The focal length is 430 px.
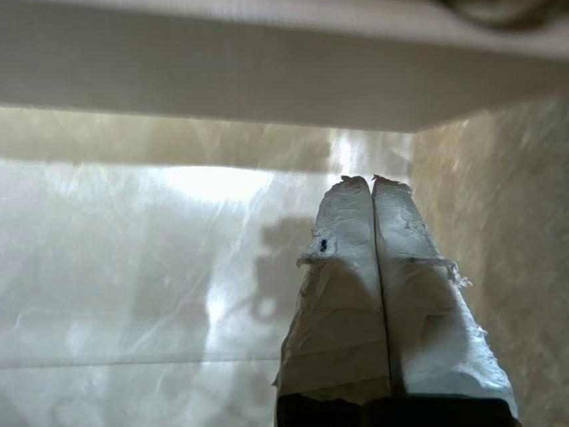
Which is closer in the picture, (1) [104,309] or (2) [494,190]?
(2) [494,190]

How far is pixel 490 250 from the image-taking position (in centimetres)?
37.2

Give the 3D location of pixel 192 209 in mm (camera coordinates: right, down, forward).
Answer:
(-118, -6, 587)

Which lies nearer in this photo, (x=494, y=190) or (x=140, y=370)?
(x=494, y=190)

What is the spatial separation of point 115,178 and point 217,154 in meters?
0.131

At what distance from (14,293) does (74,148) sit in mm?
195

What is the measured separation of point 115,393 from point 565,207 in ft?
1.878

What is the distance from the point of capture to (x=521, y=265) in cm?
32.5

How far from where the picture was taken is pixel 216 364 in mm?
599

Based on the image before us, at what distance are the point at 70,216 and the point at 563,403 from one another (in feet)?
1.845

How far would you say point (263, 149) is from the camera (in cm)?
59.2

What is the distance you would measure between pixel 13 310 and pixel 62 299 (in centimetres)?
5.7

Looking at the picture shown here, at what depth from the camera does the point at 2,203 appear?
0.566 m

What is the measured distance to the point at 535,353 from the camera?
30.7 centimetres

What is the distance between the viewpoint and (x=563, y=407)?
10.87 inches

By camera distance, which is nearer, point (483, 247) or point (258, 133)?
point (483, 247)

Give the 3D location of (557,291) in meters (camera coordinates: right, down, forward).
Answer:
(0.193, 0.055, 0.284)

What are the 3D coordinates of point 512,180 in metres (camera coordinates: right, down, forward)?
(0.189, -0.027, 0.339)

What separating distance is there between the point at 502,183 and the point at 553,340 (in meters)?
0.135

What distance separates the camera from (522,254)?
325 mm

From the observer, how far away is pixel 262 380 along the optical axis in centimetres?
60.6
